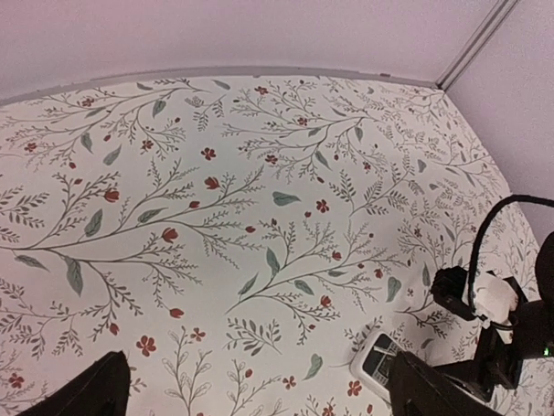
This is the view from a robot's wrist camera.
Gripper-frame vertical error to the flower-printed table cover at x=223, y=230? You'd move 0.055 m down.
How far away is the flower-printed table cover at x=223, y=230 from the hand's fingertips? It measures 0.218 m.
